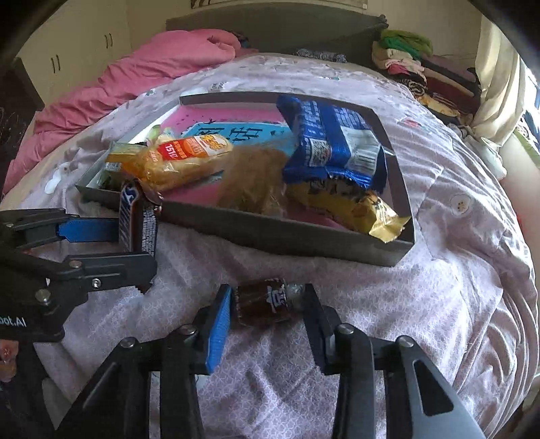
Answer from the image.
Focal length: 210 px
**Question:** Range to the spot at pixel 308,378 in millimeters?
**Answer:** About 90 mm

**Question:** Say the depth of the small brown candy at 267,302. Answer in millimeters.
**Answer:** About 107 mm

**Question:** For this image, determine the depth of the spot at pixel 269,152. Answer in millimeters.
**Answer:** About 124 mm

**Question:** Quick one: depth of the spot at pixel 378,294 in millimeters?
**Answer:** About 109 mm

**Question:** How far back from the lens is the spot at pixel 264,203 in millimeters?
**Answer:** About 122 mm

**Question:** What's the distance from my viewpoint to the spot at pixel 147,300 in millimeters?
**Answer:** About 115 mm

